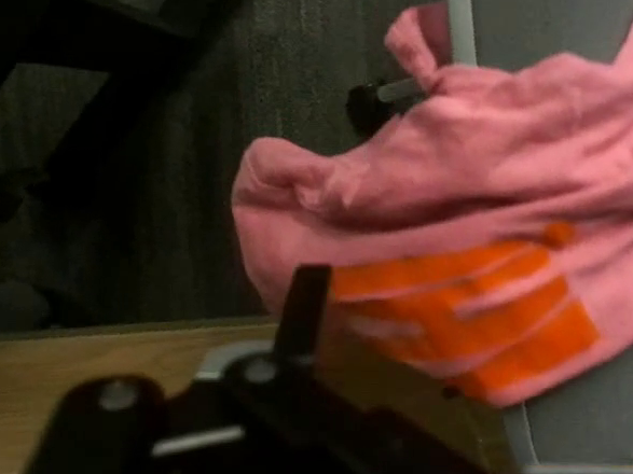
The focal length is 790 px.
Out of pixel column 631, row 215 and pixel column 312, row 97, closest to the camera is pixel column 631, row 215.
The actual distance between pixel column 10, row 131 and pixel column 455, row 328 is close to 1.211 m.
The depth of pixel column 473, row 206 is 0.267 m.
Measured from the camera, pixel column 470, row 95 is 0.261 m away.
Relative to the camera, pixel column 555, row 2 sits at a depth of 0.263 m.
